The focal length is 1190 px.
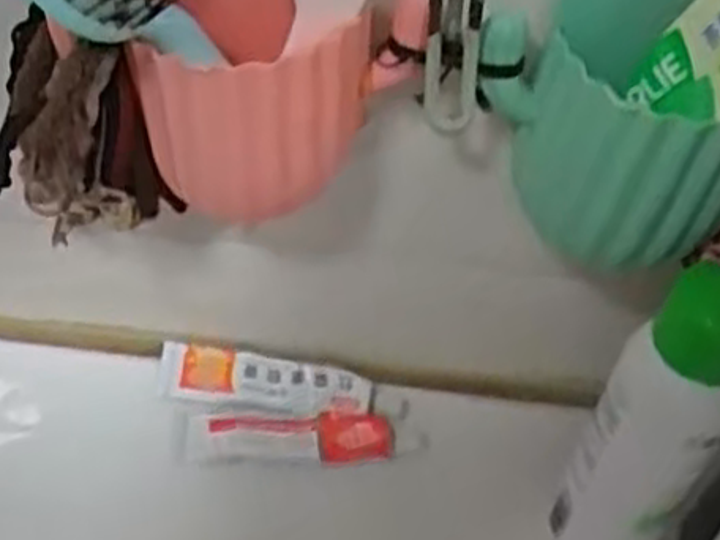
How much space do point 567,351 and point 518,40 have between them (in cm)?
19.1

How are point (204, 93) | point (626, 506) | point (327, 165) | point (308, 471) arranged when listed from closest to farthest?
point (204, 93), point (327, 165), point (626, 506), point (308, 471)

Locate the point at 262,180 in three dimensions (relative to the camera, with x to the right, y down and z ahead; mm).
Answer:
(-36, -33, 439)

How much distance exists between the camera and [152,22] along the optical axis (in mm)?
383

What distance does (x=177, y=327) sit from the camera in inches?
21.92

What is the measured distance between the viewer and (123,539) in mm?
510

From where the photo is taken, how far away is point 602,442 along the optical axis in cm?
46.6

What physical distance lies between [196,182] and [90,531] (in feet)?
0.553

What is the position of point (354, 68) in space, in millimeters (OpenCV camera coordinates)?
(-2, -71, 418)

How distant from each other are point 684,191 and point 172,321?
24.4cm

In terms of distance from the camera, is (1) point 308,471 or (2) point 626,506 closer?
(2) point 626,506

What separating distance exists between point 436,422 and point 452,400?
0.015 meters

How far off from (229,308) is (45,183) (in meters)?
0.122

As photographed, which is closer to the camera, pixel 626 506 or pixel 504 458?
pixel 626 506

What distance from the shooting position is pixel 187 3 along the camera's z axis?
0.403 m

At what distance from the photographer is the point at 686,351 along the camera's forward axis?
0.425 meters

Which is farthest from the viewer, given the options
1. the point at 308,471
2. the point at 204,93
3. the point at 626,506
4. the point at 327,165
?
the point at 308,471

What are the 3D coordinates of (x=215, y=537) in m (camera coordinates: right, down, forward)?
(-0.063, 0.116, 0.519)

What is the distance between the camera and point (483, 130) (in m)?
0.465

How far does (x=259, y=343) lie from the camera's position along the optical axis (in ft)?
1.830

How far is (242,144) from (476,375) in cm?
20.5

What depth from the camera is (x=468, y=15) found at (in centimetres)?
40.6
